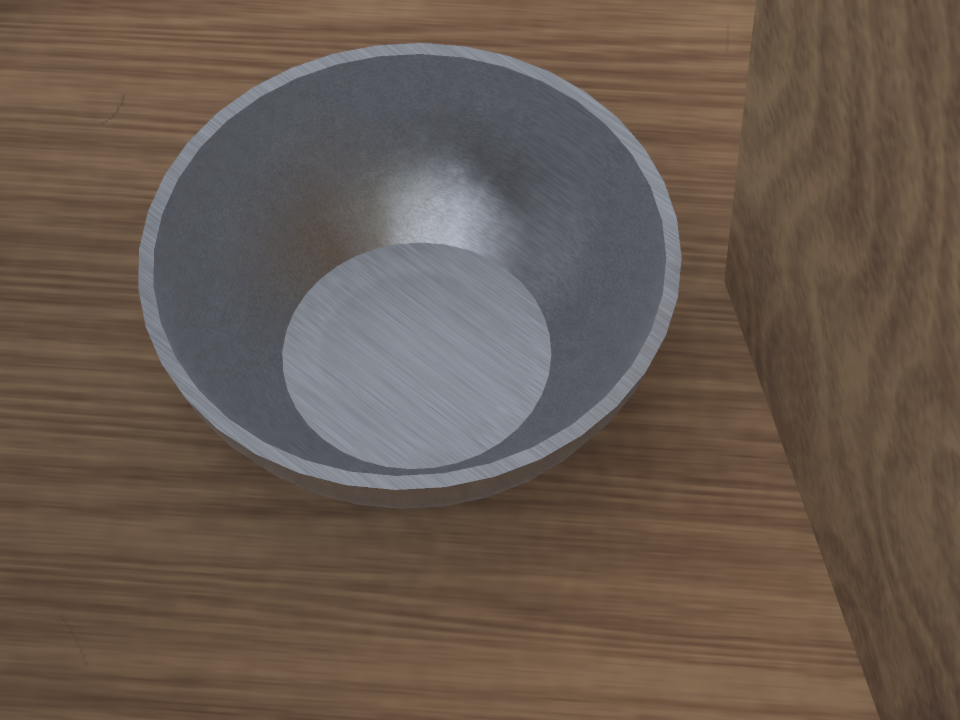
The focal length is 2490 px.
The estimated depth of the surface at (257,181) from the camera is 52.7 centimeters.
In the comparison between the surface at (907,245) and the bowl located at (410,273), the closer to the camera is the surface at (907,245).
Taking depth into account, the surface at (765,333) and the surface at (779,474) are 2.9 centimeters apart.
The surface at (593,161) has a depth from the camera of 52.0 centimeters.
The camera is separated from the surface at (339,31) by 58.0 centimeters.
